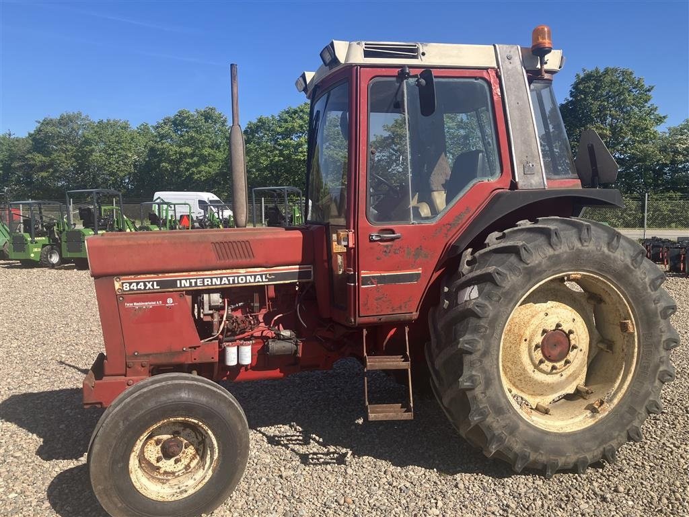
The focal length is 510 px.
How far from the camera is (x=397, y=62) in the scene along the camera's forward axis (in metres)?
3.25

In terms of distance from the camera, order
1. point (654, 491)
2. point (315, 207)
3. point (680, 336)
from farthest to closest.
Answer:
1. point (680, 336)
2. point (315, 207)
3. point (654, 491)

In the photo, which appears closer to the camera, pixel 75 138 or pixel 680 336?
pixel 680 336

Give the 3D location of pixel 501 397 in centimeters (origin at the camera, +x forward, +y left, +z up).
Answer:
(310, -96, -85)

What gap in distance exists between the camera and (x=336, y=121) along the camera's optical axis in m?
3.65

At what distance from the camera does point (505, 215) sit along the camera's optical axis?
11.3 feet

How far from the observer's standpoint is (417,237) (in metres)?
3.29

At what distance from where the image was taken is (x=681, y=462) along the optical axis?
336cm

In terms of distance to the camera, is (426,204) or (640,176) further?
(640,176)

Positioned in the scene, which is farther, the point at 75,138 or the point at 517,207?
the point at 75,138

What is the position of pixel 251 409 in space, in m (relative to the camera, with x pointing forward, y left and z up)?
(4.39, 0.80, -1.30)

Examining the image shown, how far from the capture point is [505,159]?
11.2ft

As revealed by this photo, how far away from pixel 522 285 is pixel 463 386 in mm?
705

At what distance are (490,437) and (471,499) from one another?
379 millimetres

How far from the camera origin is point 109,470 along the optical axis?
2.76m

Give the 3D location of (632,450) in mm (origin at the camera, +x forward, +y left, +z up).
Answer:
(3529, -1999, -1327)

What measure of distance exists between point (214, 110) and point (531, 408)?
56504 mm

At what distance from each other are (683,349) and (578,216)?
3.21m

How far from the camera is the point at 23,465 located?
350 centimetres

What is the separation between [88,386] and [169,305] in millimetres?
692

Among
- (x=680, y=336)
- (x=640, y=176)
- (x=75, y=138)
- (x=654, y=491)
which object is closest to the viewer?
(x=654, y=491)

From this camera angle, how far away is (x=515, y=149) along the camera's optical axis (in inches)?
134

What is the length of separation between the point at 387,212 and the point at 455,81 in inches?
39.6
